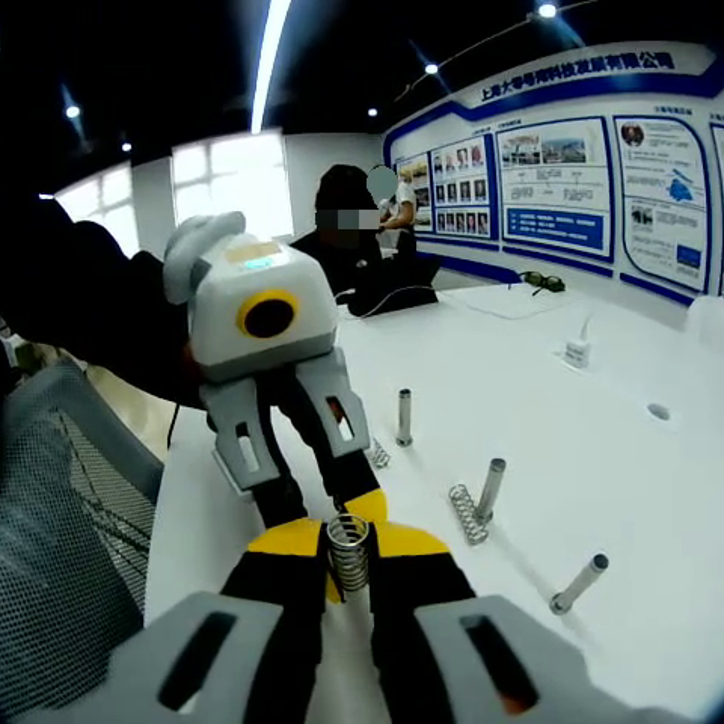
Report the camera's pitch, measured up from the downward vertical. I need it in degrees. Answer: 65 degrees
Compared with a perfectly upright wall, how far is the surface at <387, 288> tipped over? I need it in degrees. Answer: 5 degrees
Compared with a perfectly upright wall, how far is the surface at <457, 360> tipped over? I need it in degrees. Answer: 90 degrees
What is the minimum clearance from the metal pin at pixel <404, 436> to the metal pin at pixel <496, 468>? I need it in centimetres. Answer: 10.5 centimetres
